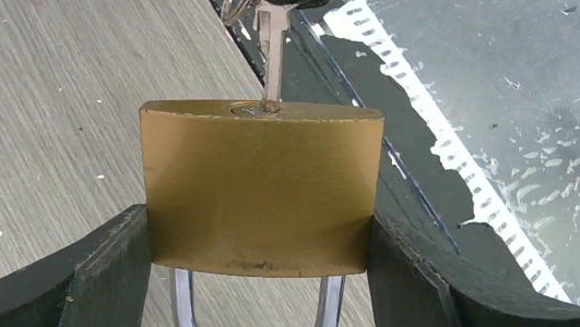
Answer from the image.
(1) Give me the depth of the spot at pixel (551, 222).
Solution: The spot at pixel (551, 222) has a depth from the camera of 392 mm.
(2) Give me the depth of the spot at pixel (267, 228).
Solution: From where the picture was taken, the spot at pixel (267, 228) is about 133 mm away.
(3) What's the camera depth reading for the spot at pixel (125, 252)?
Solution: The camera's distance to the spot at pixel (125, 252) comes out to 115 mm.
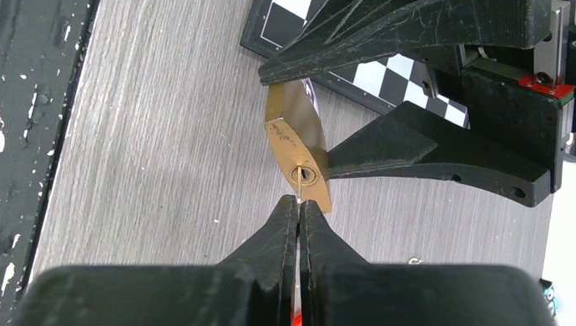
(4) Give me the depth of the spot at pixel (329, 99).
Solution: The spot at pixel (329, 99) has a depth from the camera of 381 mm.
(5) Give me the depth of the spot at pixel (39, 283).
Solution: From where the picture was taken, the spot at pixel (39, 283) is about 35 mm away.
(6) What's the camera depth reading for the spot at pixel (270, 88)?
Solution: The camera's distance to the spot at pixel (270, 88) comes out to 177 mm.
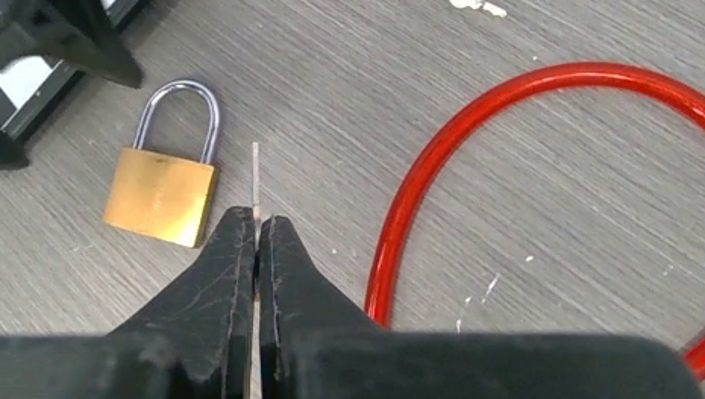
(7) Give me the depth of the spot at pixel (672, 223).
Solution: The spot at pixel (672, 223) has a depth from the camera of 344 mm.
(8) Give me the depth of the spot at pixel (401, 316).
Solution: From where the picture was taken, the spot at pixel (401, 316) is about 365 mm away.
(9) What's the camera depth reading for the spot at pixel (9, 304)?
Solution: The camera's distance to the spot at pixel (9, 304) comes out to 418 mm.
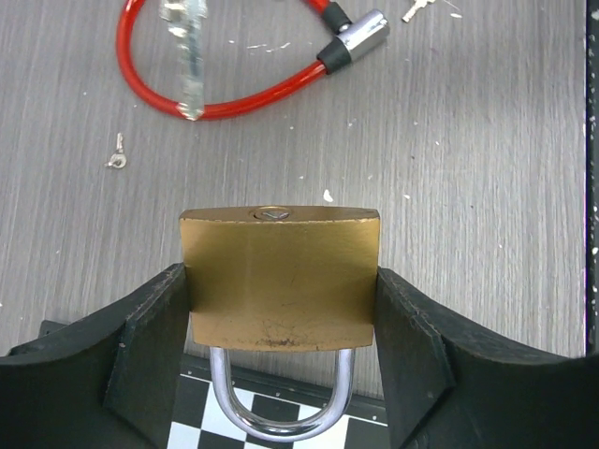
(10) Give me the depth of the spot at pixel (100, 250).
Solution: The spot at pixel (100, 250) has a depth from the camera of 359 mm.
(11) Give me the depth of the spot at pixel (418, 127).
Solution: From where the picture was taken, the spot at pixel (418, 127) is about 331 mm away.
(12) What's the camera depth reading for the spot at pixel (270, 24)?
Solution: The camera's distance to the spot at pixel (270, 24) comes out to 364 mm.
